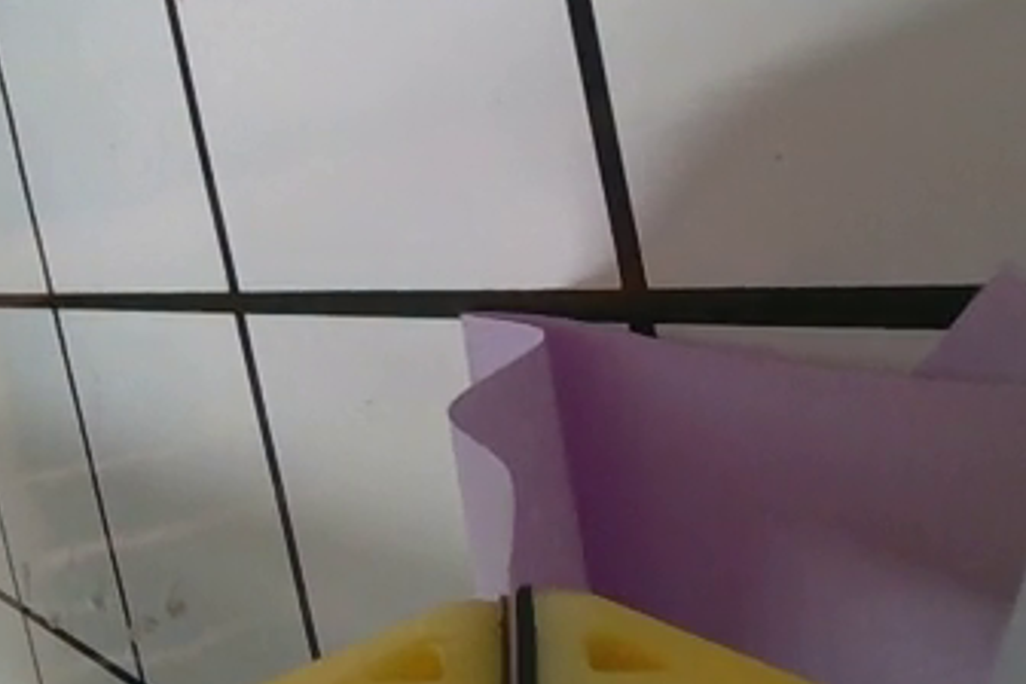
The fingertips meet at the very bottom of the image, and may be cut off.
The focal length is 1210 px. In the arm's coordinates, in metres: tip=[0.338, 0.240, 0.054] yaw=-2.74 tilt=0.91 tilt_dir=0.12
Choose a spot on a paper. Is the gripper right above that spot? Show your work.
Paper: pixel (838, 523)
Spot straight below the gripper: (837, 502)
Error right in the picture ≈ 0.000 m
Error up in the picture ≈ -0.002 m
Picture right, in the arm's axes = (cos(yaw), sin(yaw)) = (cos(-2.74), sin(-2.74)) = (-0.920, -0.391)
Picture up, in the arm's axes = (-sin(yaw), cos(yaw)) = (0.391, -0.920)
Move = error right * picture right + error up * picture up = 0.000 * (-0.920, -0.391) + (-0.002) * (0.391, -0.920) = (-0.001, 0.002) m
Target = tip + move = (0.338, 0.240) + (-0.001, 0.002) = (0.337, 0.242) m
Length of the move = sqrt((-0.001)^2 + 0.002^2) = 0.002 m
Lined up (within 0.02 m)? 0.002 < 0.02, so yes
